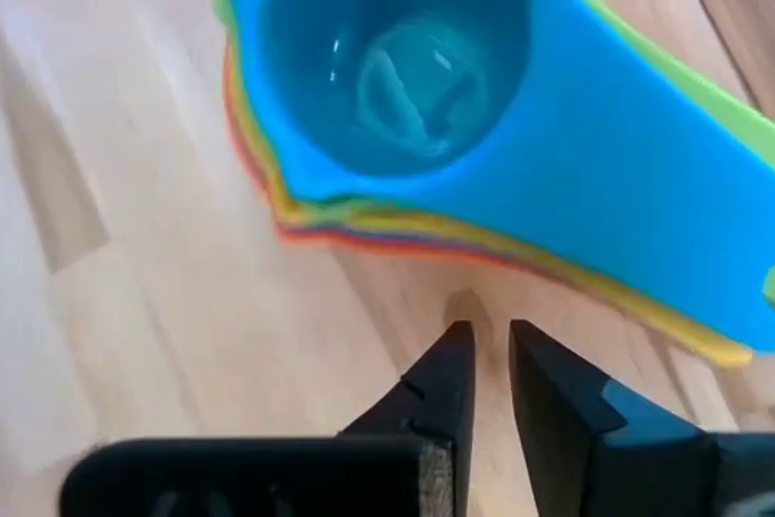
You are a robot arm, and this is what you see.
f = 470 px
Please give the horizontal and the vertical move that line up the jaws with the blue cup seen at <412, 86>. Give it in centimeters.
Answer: Adjust 1.9 cm left and 5.6 cm up.
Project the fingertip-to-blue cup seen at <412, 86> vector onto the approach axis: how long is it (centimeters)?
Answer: About 1.9 cm, forward only.
